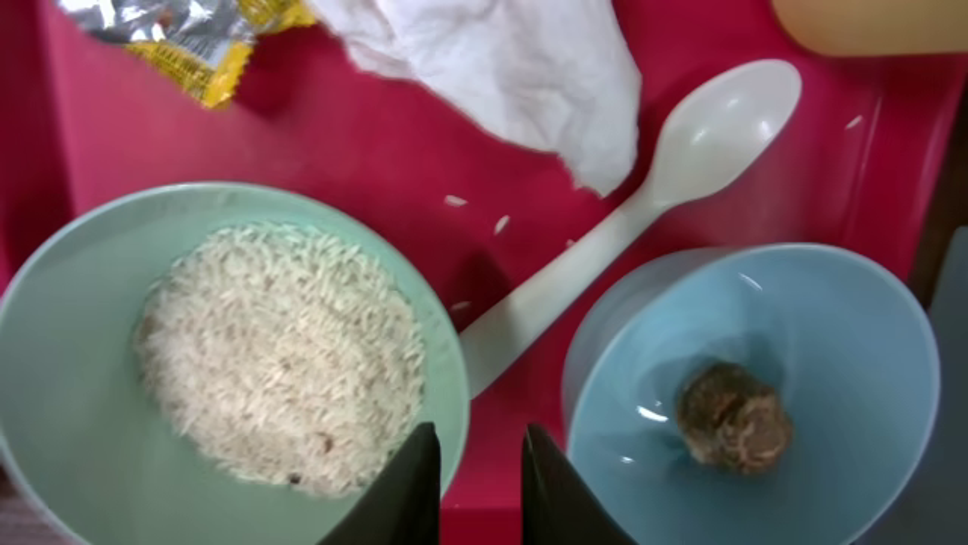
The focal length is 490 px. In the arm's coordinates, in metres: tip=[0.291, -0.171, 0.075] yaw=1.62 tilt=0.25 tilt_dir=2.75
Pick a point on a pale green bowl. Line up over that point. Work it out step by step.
Pale green bowl: at (91, 303)
Where the gripper would land: (456, 316)
Error right in the picture ≈ -0.103 m
Error up in the picture ≈ 0.015 m
Picture right, in the arm's axes = (cos(yaw), sin(yaw)) = (cos(1.62), sin(1.62)) = (-0.049, 0.999)
Picture up, in the arm's axes = (-sin(yaw), cos(yaw)) = (-0.999, -0.049)
Move = error right · picture right + error up · picture up = -0.103 · (-0.049, 0.999) + 0.015 · (-0.999, -0.049) = (-0.010, -0.104) m
Goal = tip + move = (0.291, -0.171) + (-0.010, -0.104) = (0.281, -0.275) m
Length of the move = √((-0.010)² + (-0.104)²) = 0.104 m
Lined up already (within 0.02 m)? 0.104 ≥ 0.02, so no
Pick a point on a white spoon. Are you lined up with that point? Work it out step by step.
White spoon: at (651, 212)
Where the gripper would land: (456, 316)
Error right in the picture ≈ 0.063 m
Error up in the picture ≈ 0.039 m
Picture right, in the arm's axes = (cos(yaw), sin(yaw)) = (cos(1.62), sin(1.62)) = (-0.049, 0.999)
Picture up, in the arm's axes = (-sin(yaw), cos(yaw)) = (-0.999, -0.049)
Move = error right · picture right + error up · picture up = 0.063 · (-0.049, 0.999) + 0.039 · (-0.999, -0.049) = (-0.042, 0.061) m
Goal = tip + move = (0.291, -0.171) + (-0.042, 0.061) = (0.249, -0.110) m
Length of the move = √((-0.042)² + 0.061²) = 0.074 m
Lined up (within 0.02 m)? 0.074 ≥ 0.02, so no
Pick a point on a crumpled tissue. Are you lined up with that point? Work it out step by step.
Crumpled tissue: at (499, 61)
Where the gripper would land: (456, 316)
Error right in the picture ≈ 0.010 m
Error up in the picture ≈ 0.082 m
Picture right, in the arm's axes = (cos(yaw), sin(yaw)) = (cos(1.62), sin(1.62)) = (-0.049, 0.999)
Picture up, in the arm's axes = (-sin(yaw), cos(yaw)) = (-0.999, -0.049)
Move = error right · picture right + error up · picture up = 0.010 · (-0.049, 0.999) + 0.082 · (-0.999, -0.049) = (-0.082, 0.006) m
Goal = tip + move = (0.291, -0.171) + (-0.082, 0.006) = (0.209, -0.165) m
Length of the move = √((-0.082)² + 0.006²) = 0.082 m
Lined up (within 0.02 m)? 0.082 ≥ 0.02, so no
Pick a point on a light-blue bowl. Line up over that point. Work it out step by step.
Light-blue bowl: at (819, 317)
Where the gripper would land: (456, 316)
Error right in the picture ≈ 0.126 m
Error up in the picture ≈ 0.003 m
Picture right, in the arm's axes = (cos(yaw), sin(yaw)) = (cos(1.62), sin(1.62)) = (-0.049, 0.999)
Picture up, in the arm's axes = (-sin(yaw), cos(yaw)) = (-0.999, -0.049)
Move = error right · picture right + error up · picture up = 0.126 · (-0.049, 0.999) + 0.003 · (-0.999, -0.049) = (-0.009, 0.126) m
Goal = tip + move = (0.291, -0.171) + (-0.009, 0.126) = (0.282, -0.045) m
Length of the move = √((-0.009)² + 0.126²) = 0.126 m
Lined up already (within 0.02 m)? 0.126 ≥ 0.02, so no
